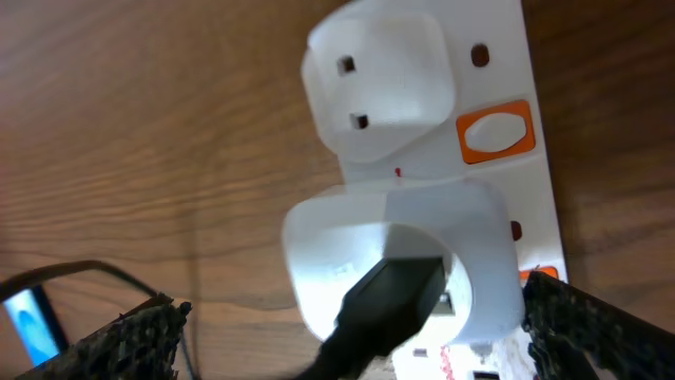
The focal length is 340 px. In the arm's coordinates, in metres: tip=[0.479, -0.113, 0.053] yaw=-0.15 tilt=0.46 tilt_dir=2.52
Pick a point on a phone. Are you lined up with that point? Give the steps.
Phone: pixel (29, 307)
Where the gripper would land: (342, 303)
Offset right in the picture ≈ -0.345 m
Offset up in the picture ≈ -0.125 m
Picture right, in the arm's axes = (cos(yaw), sin(yaw)) = (cos(-0.15), sin(-0.15)) = (0.989, -0.149)
Picture up, in the arm's axes = (-sin(yaw), cos(yaw)) = (0.149, 0.989)
Move = offset right × picture right + offset up × picture up = -0.345 × (0.989, -0.149) + (-0.125) × (0.149, 0.989) = (-0.360, -0.072) m
Target = tip + move = (0.479, -0.113) + (-0.360, -0.072) = (0.119, -0.185) m
Distance to move = √((-0.360)² + (-0.072)²) = 0.367 m
Lined up (within 0.02 m)? 0.367 ≥ 0.02, so no
